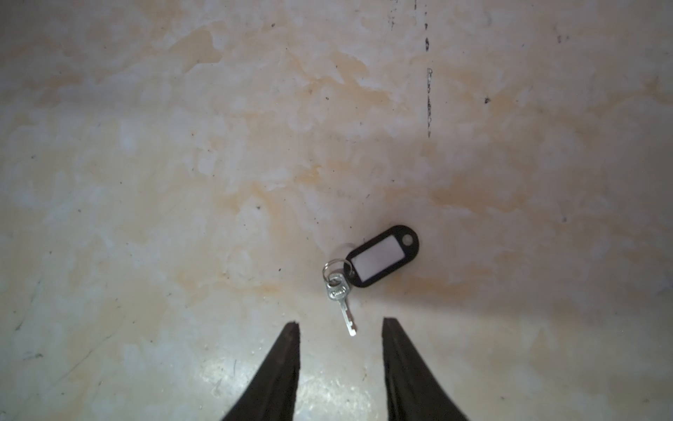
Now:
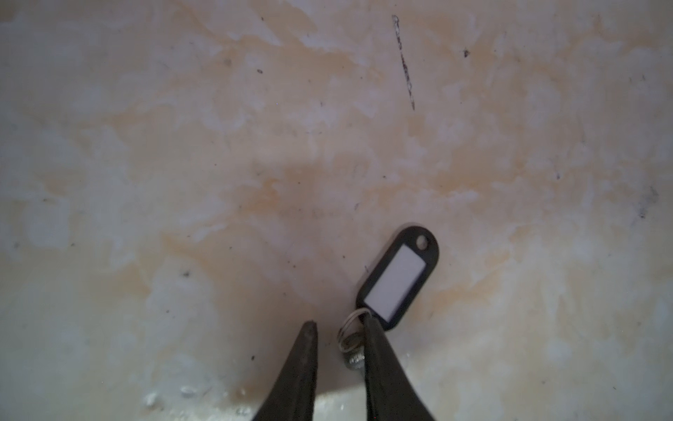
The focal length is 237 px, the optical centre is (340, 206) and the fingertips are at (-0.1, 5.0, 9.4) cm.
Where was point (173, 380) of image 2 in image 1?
[236, 264]
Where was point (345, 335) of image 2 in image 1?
[330, 270]
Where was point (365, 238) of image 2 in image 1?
[368, 219]
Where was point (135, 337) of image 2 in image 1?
[226, 233]
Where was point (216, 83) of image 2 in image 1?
[300, 103]
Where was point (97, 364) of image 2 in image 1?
[207, 240]
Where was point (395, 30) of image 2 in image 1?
[427, 79]
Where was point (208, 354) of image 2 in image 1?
[257, 257]
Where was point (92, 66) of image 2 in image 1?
[244, 86]
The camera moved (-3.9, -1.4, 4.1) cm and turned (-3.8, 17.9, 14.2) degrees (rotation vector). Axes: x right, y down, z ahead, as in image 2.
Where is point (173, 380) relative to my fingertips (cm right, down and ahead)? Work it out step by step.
In image 1: (236, 264)
Lens distortion: small
Corrected for the turn = (236, 264) rotated by (3.8, -17.9, -14.2) degrees = (155, 296)
Disparity in y = 296 - 380 = -84 px
Pixels from centre = 296 - 206 = 90 px
Depth = (focal length * move down - pixels from centre * move ahead) / disparity = (237 * (-1.4) - 90 * 4.1) / (-84) = (-331.8 - 369) / (-84) = -700.8 / (-84) = 8.3 cm
Right of the camera ≈ -5.9 cm
Down from the camera ≈ 5.8 cm
From the fingertips = (right, down, depth) - fingertips = (-5.9, 5.8, 8.3) - (-0.1, 5.0, 9.4) = (-5.8, 0.8, -1.1) cm
Between the fingers? no
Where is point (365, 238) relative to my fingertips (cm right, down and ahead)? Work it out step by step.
In image 1: (368, 219)
Lens distortion: small
Corrected for the turn = (368, 219) rotated by (3.8, -17.9, -14.2) degrees = (294, 205)
Disparity in x = 294 - 365 = -71 px
Pixels from centre = 294 - 340 = -46 px
Depth = (focal length * move right - pixels from centre * move ahead) / disparity = (237 * (-3.9) - (-46) * 4.1) / (-71) = (-924.3 - (-188.6)) / (-71) = -735.7 / (-71) = 10.4 cm
Right of the camera = (x - centre x) * depth / focal length = (365 - 340) * 10.4 / 237 = 1.1 cm
Down from the camera = (y - centre y) * depth / focal length = (238 - 206) * 10.4 / 237 = 1.4 cm
From the fingertips = (right, down, depth) - fingertips = (1.1, 1.4, 10.4) - (-0.1, 5.0, 9.4) = (1.2, -3.6, 1.0) cm
Between the fingers? no
